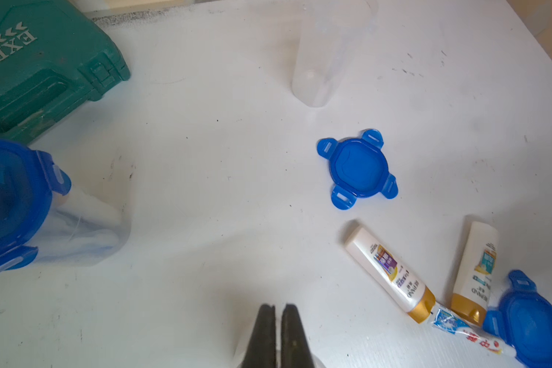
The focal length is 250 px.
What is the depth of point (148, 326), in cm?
27.2
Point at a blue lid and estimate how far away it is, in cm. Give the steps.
Pixel: (361, 177)
Edges: (331, 176), (386, 160)
Span in the image = √((386 − 331)² + (176 − 160)²) = 57 px
Actual span ≈ 8.6 cm
Distance from the camera = focal length × actual span ÷ span in the image = 250 × 8.6 ÷ 57 = 37.7 cm
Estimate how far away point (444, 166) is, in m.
0.376
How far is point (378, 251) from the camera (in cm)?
30.0
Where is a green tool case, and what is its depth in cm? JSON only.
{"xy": [20, 58], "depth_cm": 29.9}
